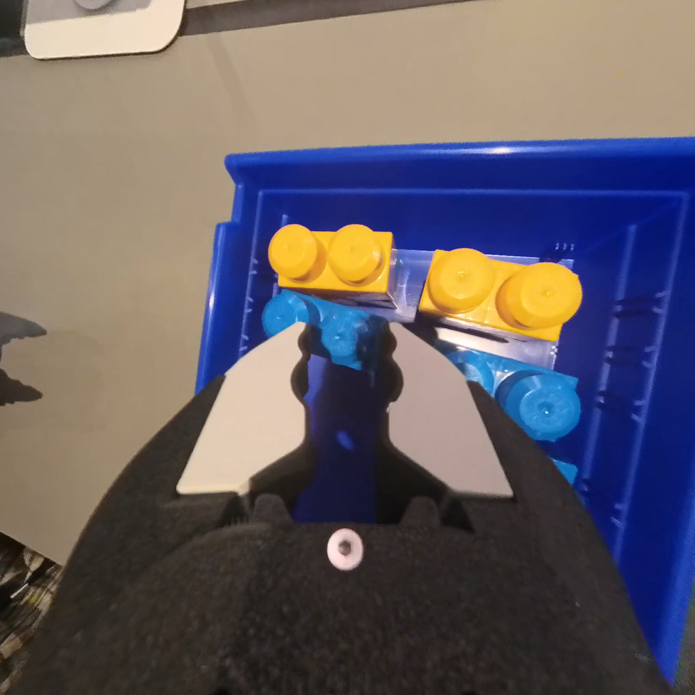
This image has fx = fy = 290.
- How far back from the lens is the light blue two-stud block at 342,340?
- 0.138 metres
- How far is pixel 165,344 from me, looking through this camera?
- 0.293 metres
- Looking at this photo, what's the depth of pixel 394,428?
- 0.076 metres
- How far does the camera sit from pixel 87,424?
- 0.325 metres
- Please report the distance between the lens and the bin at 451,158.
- 0.121 metres
